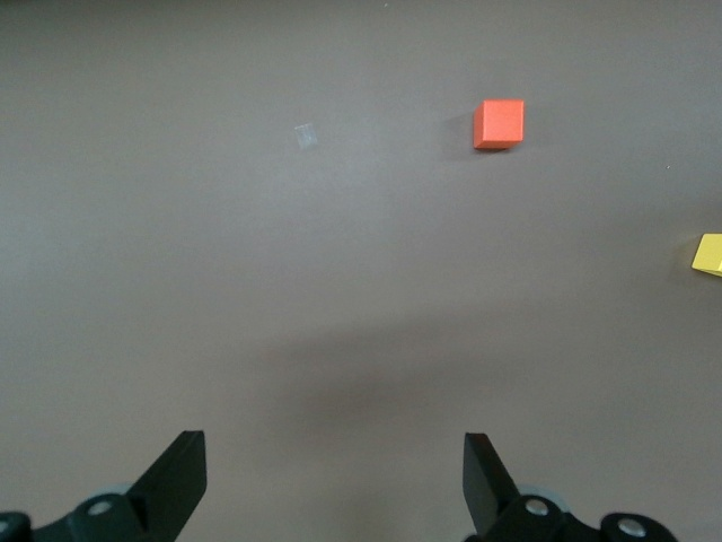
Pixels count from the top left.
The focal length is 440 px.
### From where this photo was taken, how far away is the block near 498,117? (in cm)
53.1 cm

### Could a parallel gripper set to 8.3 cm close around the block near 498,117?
yes

